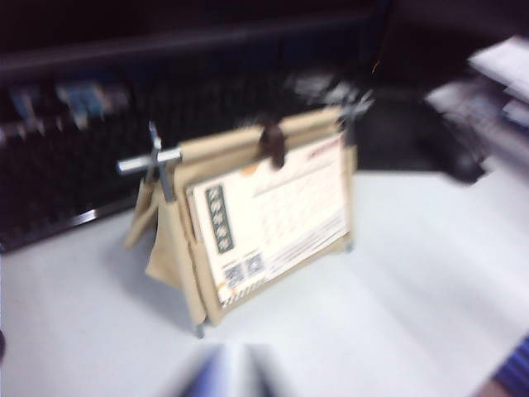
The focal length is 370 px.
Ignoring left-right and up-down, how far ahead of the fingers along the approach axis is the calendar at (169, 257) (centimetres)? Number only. 17.5
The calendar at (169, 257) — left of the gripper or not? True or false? true
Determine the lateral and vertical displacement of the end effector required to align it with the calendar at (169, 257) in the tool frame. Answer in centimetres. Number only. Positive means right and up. -7.4, -10.7
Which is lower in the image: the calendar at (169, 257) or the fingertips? the fingertips
